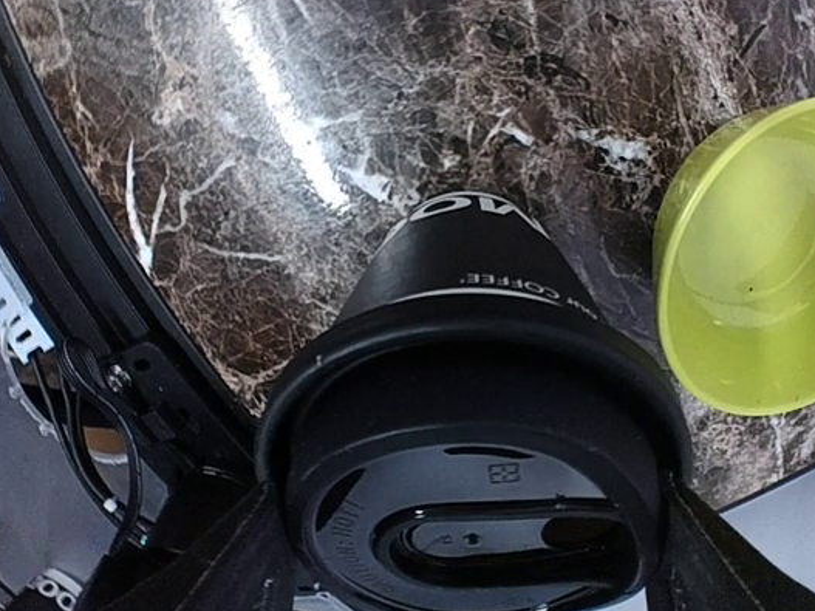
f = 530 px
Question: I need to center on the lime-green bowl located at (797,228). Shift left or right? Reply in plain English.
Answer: To line up with the lime-green bowl located at (797,228), the gripper must shift right.

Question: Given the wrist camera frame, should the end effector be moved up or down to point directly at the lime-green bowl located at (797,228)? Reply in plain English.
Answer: From the wrist cam's viewpoint, getting the tool on the lime-green bowl located at (797,228) means going up.

